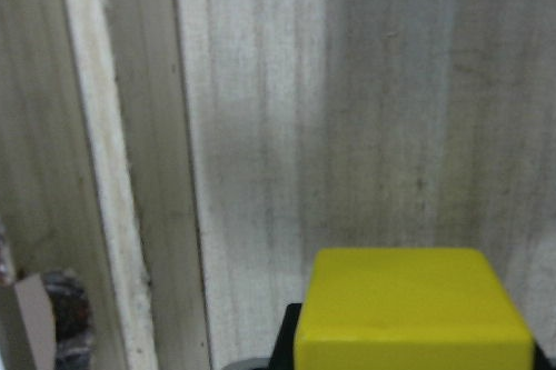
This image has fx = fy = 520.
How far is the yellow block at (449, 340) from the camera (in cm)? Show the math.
Real size ~ 5.2 cm
Endpoints: (296, 340), (533, 340)
Size in the image = 533 - 296 = 237 px
Depth = focal length * real size / size in the image = 520 * 5.2 / 237 = 11.4 cm
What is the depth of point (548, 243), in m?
0.17
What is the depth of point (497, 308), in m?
0.12
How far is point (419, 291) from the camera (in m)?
0.13
